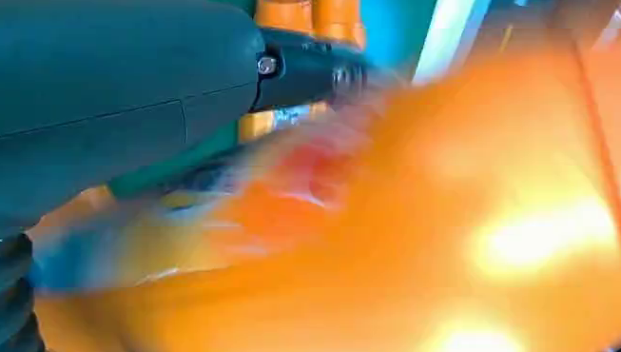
Question: Pixel column 400, row 37: less than 120 centimetres from camera? Write 1 for yes and 0 for no.
Answer: 1

Question: Please determine how far apart pixel column 322, row 25 and pixel column 330, row 29 are. Measure in centimetres.
Answer: Around 0.9 centimetres.

Question: Guess how far pixel column 275, row 16 is from the lens. Measure in centimetres.
Answer: Around 35.7 centimetres.

